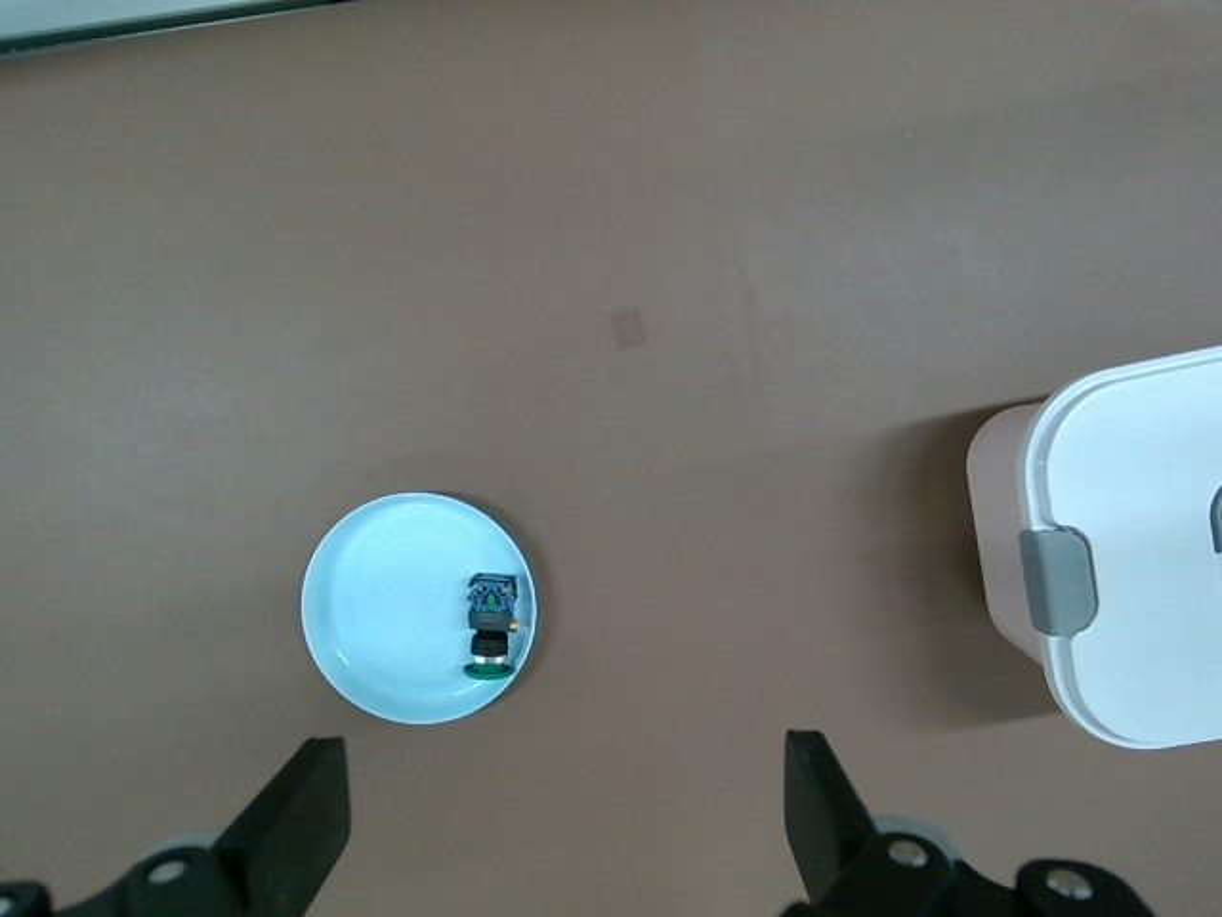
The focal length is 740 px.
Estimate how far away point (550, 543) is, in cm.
59.5
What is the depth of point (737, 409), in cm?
58.8
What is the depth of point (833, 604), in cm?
59.7
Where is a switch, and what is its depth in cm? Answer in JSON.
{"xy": [493, 621], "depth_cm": 56.7}
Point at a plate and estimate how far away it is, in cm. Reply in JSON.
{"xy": [375, 610], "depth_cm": 59.7}
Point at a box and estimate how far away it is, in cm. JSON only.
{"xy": [1127, 556], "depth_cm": 44.3}
